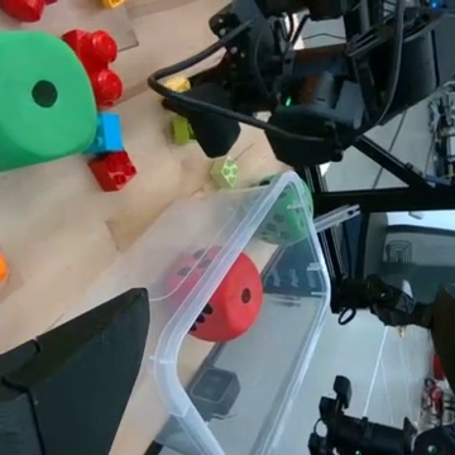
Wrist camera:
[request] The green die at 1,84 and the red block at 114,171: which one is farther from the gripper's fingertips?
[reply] red block
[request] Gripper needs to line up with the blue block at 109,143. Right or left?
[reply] left
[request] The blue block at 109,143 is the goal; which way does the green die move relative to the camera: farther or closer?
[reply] farther
